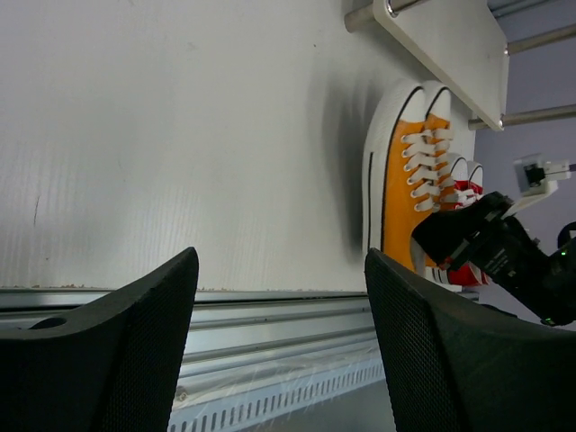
**Question:** What forward distance along the gripper's axis separates the fingertips from the orange shoe at (x=399, y=166)? Round it.
**Answer:** About 9 in

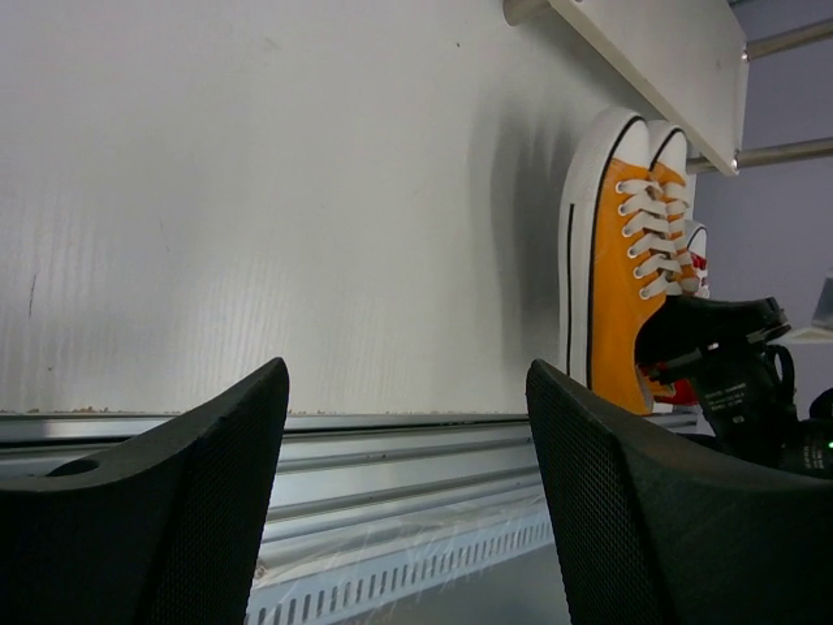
**Question:** What forward distance along the gripper's axis separates the fingertips from the orange shoe at (x=617, y=250)? Round it.
**Answer:** About 8 in

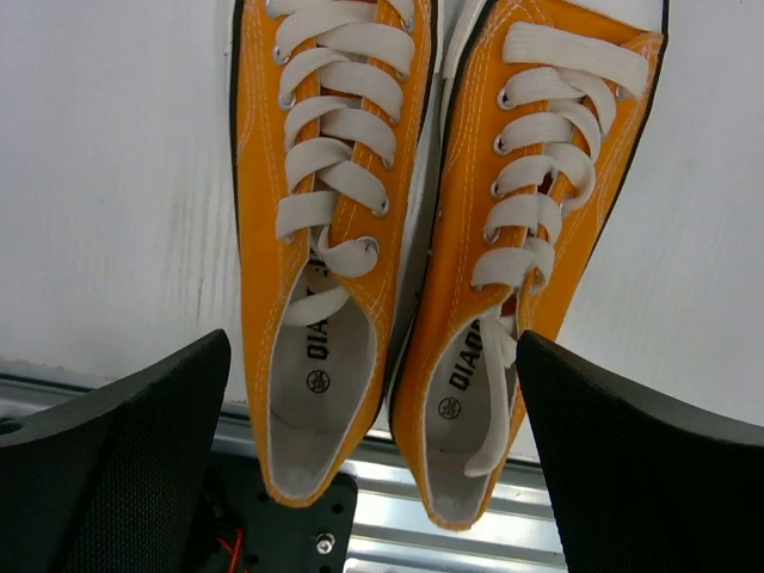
**Question:** What forward distance along the gripper's axis separates the fingertips from the orange canvas shoe at (x=550, y=78)? Round it.
**Answer:** About 3 in

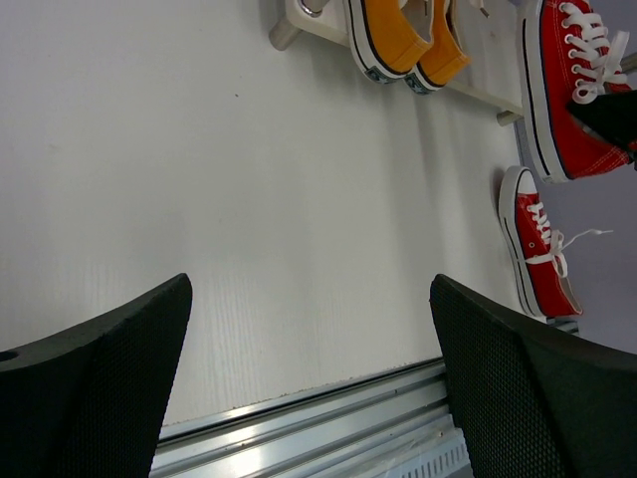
**Question:** What forward distance along the gripper's axis separates the fingertips from the red shoe at (x=569, y=60)? Round it.
**Answer:** About 13 in

